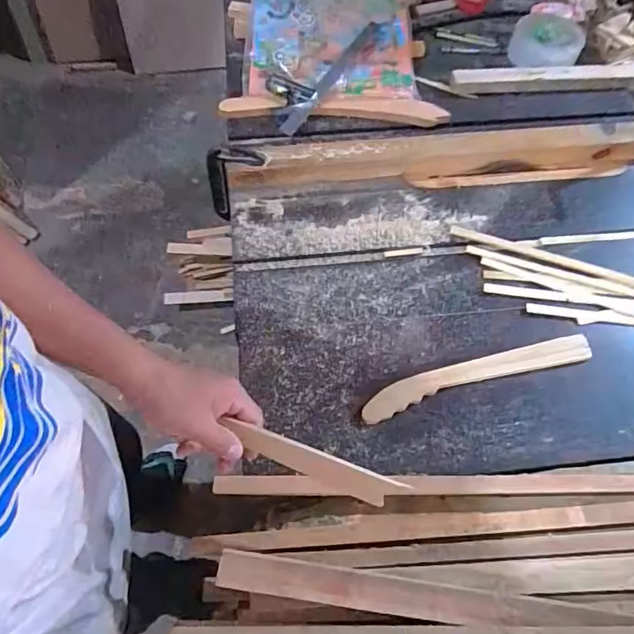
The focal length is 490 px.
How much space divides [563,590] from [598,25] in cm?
235.5

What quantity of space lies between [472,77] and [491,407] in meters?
0.627

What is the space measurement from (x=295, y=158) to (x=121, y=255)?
1.344m

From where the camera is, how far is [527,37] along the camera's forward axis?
963mm

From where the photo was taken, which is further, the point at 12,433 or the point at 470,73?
the point at 470,73

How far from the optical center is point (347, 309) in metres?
0.687

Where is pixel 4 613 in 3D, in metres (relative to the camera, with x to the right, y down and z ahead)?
(-0.230, 0.218, 0.361)

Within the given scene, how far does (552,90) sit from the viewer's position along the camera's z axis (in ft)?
2.981

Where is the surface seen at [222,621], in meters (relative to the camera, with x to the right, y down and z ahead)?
(-0.095, 0.307, 0.493)

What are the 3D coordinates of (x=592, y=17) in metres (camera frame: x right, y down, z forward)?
(1.136, -1.235, 2.017)

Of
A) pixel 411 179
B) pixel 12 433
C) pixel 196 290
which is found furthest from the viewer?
pixel 196 290

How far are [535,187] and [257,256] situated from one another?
1.541 feet

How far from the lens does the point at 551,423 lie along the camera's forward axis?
24.06 inches

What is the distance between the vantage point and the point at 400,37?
934mm

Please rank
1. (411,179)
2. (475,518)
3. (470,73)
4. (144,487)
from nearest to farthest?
(475,518) → (411,179) → (470,73) → (144,487)

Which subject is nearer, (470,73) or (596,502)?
(596,502)

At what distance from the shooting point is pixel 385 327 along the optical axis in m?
0.675

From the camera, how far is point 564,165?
820mm

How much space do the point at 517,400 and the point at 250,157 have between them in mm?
526

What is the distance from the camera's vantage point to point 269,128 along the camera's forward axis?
0.866 m

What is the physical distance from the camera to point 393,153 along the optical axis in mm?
765

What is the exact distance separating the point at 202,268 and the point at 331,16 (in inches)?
37.54

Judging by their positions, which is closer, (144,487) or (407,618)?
(407,618)
